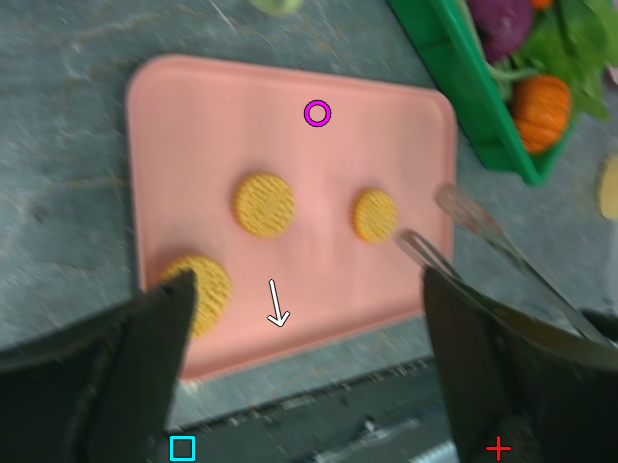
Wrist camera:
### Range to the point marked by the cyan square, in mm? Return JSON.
{"estimate_mm": 299}

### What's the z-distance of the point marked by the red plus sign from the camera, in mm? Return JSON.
{"estimate_mm": 88}

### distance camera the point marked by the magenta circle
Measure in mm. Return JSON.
{"estimate_mm": 324}

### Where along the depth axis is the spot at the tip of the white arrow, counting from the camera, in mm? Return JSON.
{"estimate_mm": 332}

